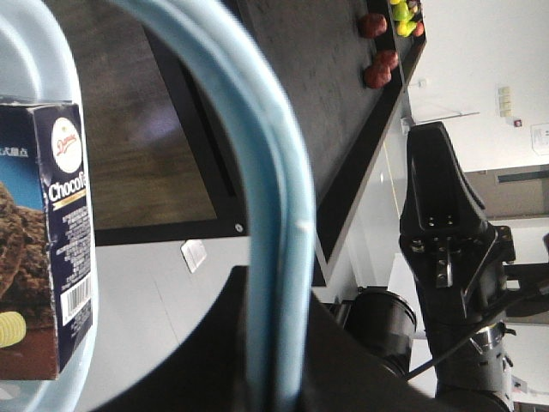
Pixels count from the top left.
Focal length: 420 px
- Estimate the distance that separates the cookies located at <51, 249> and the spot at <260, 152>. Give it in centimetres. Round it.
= 16
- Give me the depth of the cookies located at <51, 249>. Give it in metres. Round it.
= 0.19
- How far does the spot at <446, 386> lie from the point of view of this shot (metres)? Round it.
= 0.32
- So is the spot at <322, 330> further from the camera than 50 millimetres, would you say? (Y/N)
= Y
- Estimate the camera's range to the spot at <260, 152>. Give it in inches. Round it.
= 3
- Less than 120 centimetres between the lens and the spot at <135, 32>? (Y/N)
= Y
